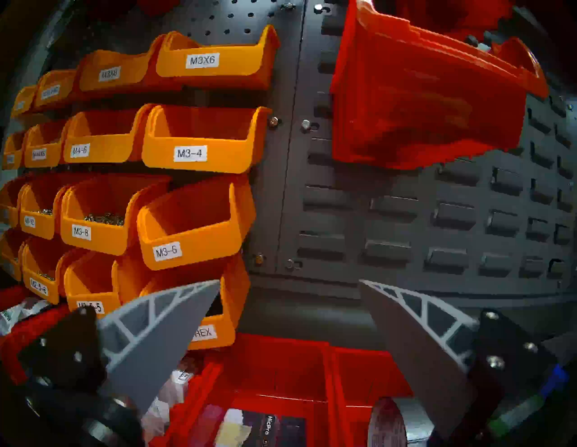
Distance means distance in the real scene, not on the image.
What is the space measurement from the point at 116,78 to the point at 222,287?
8.29 inches

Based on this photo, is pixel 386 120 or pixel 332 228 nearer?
pixel 386 120

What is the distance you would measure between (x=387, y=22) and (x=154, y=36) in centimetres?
32.4

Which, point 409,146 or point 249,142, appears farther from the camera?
point 249,142

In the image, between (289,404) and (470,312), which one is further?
(470,312)

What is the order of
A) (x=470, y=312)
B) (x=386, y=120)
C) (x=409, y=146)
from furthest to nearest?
1. (x=470, y=312)
2. (x=409, y=146)
3. (x=386, y=120)

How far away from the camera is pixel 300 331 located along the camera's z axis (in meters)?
0.242

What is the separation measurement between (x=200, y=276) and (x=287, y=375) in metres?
0.140

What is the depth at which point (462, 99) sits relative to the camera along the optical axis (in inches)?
3.10

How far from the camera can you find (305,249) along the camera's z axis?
0.242m

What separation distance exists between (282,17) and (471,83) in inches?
9.95

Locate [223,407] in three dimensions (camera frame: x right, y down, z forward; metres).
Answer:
(-0.060, 0.169, 0.179)

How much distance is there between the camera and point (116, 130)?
227 millimetres

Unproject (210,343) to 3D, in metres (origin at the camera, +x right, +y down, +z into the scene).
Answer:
(-0.063, 0.096, 0.168)

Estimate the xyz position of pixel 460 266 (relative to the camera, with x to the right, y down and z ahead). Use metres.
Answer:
(0.200, 0.049, 0.230)

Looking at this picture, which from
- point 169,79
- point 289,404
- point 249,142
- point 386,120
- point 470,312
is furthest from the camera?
point 470,312

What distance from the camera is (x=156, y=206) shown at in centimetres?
19.5

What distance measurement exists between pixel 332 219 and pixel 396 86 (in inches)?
6.39

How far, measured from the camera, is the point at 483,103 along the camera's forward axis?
77 mm

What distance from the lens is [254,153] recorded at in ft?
0.553

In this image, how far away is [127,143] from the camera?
0.163m

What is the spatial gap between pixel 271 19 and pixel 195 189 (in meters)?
0.221

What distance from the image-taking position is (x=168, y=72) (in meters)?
0.158
